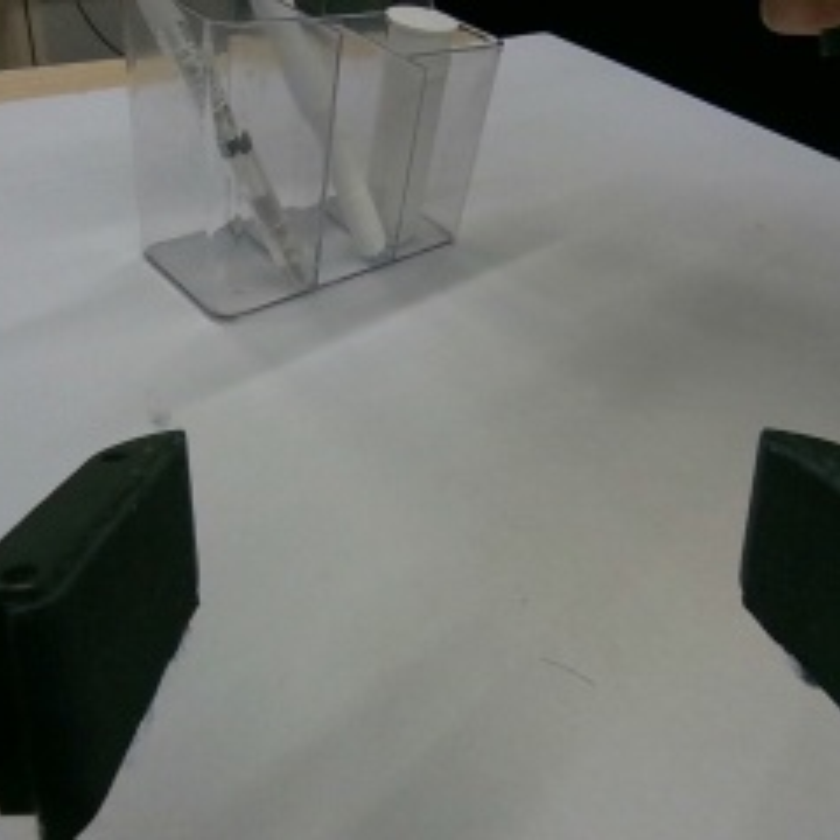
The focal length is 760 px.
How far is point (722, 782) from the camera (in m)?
0.18
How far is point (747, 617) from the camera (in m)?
0.21
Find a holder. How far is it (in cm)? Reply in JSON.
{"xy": [309, 113], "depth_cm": 24.2}
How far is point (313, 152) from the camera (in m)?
0.25
